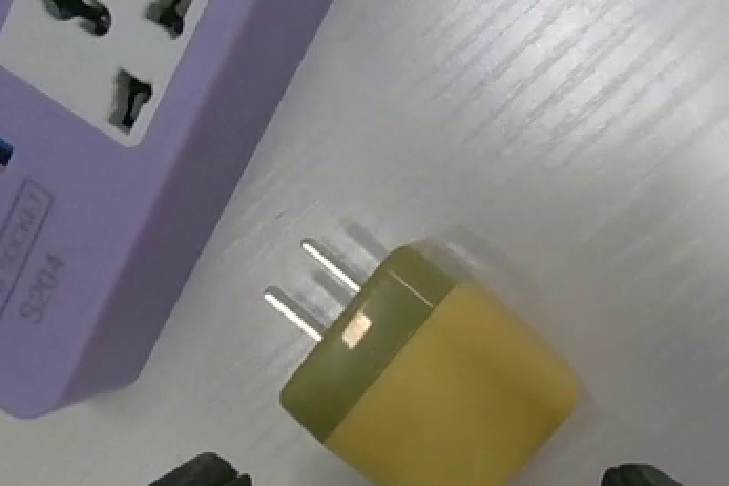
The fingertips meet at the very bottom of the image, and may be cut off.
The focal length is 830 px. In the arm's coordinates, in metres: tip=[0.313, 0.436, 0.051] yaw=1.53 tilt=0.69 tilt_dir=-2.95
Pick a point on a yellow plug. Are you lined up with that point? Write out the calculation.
Yellow plug: pixel (438, 388)
Where the gripper would land if it went straight down: (427, 458)
Error right in the picture ≈ 0.002 m
Error up in the picture ≈ 0.014 m
Picture right, in the arm's axes = (cos(yaw), sin(yaw)) = (cos(1.53), sin(1.53)) = (0.041, 0.999)
Picture up, in the arm's axes = (-sin(yaw), cos(yaw)) = (-0.999, 0.041)
Move = error right × picture right + error up × picture up = 0.002 × (0.041, 0.999) + 0.014 × (-0.999, 0.041) = (-0.014, 0.003) m
Goal = tip + move = (0.313, 0.436) + (-0.014, 0.003) = (0.299, 0.439) m
Length of the move = √((-0.014)² + 0.003²) = 0.014 m
Lined up (within 0.02 m)? 0.014 < 0.02, so yes
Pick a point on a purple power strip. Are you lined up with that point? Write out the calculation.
Purple power strip: pixel (106, 139)
Where the gripper would land if it went straight down: (427, 458)
Error right in the picture ≈ -0.059 m
Error up in the picture ≈ 0.058 m
Picture right, in the arm's axes = (cos(yaw), sin(yaw)) = (cos(1.53), sin(1.53)) = (0.041, 0.999)
Picture up, in the arm's axes = (-sin(yaw), cos(yaw)) = (-0.999, 0.041)
Move = error right × picture right + error up × picture up = -0.059 × (0.041, 0.999) + 0.058 × (-0.999, 0.041) = (-0.060, -0.057) m
Goal = tip + move = (0.313, 0.436) + (-0.060, -0.057) = (0.253, 0.379) m
Length of the move = √((-0.060)² + (-0.057)²) = 0.083 m
Lined up (within 0.02 m)? 0.083 ≥ 0.02, so no
